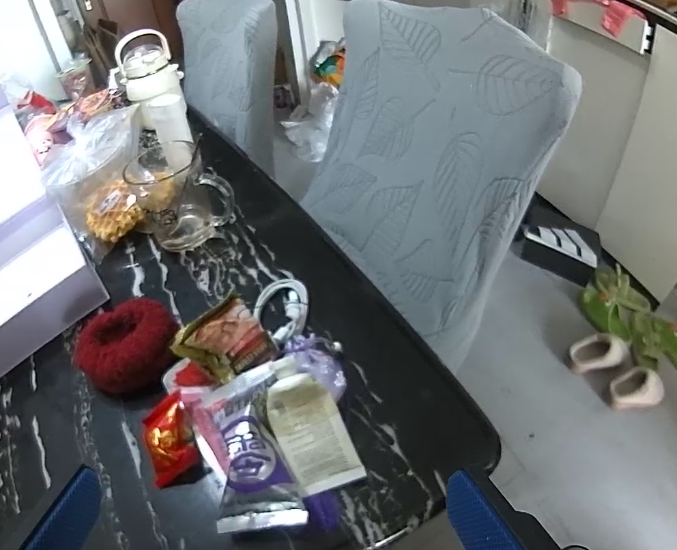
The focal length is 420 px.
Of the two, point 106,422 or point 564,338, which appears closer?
point 106,422

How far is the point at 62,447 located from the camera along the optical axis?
11.91 inches

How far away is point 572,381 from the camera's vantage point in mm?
1127

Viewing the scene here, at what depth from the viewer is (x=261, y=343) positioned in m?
0.33

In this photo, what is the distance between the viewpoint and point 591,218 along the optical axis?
1.43 metres

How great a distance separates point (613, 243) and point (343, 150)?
121.9 cm

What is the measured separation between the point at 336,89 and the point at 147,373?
1.93 meters

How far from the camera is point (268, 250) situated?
0.47 meters

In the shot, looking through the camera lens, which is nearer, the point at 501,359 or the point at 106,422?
the point at 106,422

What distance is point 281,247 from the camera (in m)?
0.47

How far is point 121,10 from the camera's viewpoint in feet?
9.67

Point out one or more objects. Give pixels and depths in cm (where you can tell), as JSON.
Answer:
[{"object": "purple-white pouch", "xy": [254, 457], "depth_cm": 25.4}, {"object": "brown snack bag", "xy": [230, 339], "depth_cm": 32.5}, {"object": "fuzzy dark red ring", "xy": [127, 349]}, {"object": "red sachet", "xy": [168, 438], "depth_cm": 28.3}, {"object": "open lilac box", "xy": [9, 293], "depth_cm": 44.2}, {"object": "cream pouch", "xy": [313, 431], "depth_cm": 28.4}]

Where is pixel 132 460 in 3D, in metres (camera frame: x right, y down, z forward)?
(-0.173, 0.154, 0.299)

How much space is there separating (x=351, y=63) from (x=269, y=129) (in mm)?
258

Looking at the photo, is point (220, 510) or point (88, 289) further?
point (88, 289)

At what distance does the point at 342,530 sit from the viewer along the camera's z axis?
26.4cm

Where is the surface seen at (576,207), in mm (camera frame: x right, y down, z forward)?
(948, -300, 1474)

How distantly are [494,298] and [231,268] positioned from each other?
1.10 meters
